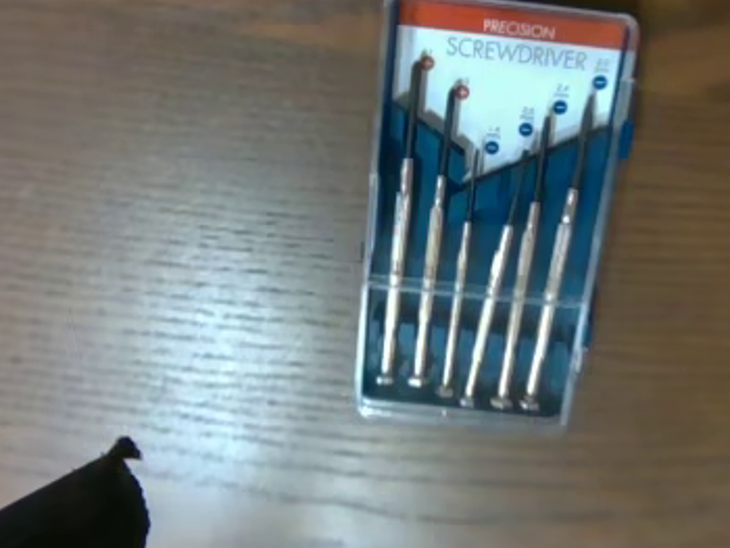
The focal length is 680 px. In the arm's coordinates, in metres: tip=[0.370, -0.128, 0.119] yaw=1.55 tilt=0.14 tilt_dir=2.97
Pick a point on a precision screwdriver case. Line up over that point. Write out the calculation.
Precision screwdriver case: pixel (505, 71)
Where the gripper would land: (455, 260)
Error right in the image ≈ 0.015 m
Error up in the image ≈ 0.057 m
Image right, in the arm's axes = (cos(yaw), sin(yaw)) = (cos(1.55), sin(1.55)) = (0.021, 1.000)
Image up, in the arm's axes = (-sin(yaw), cos(yaw)) = (-1.000, 0.021)
Move = error right × image right + error up × image up = 0.015 × (0.021, 1.000) + 0.057 × (-1.000, 0.021) = (-0.057, 0.016) m
Target = tip + move = (0.370, -0.128) + (-0.057, 0.016) = (0.313, -0.112) m
Distance to move = √((-0.057)² + 0.016²) = 0.059 m
Lined up to begin with (within 0.02 m)? 0.059 ≥ 0.02, so no
